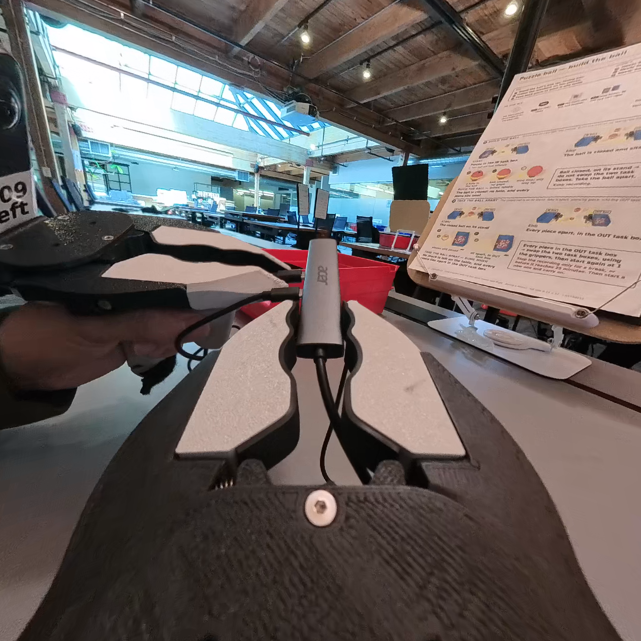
Q1. Of the two, the surface at x=24, y=610 and the surface at x=446, y=36, which one is farther back?
A1. surface at x=446, y=36

Q2. How far apart are the surface at x=310, y=338 and the surface at x=237, y=297 in real space, point to point? Answer in centimeters. Digits only.
A2. 5.7

Q3. How far from the camera would you say the surface at x=237, y=297 is? Answer in centimeters. Digits only.
A3. 14.9

Q4. Could you estimate how far the surface at x=310, y=338 is from the camera? Answer in centimeters. Digits only.
A4. 11.6

Q5. Would you say the surface at x=378, y=249 or the surface at x=527, y=197 is farther from the camera?
A5. surface at x=378, y=249

Q6. Is the separation between the surface at x=561, y=368 and the camera under 19 cm? Return a boolean.
A6. False

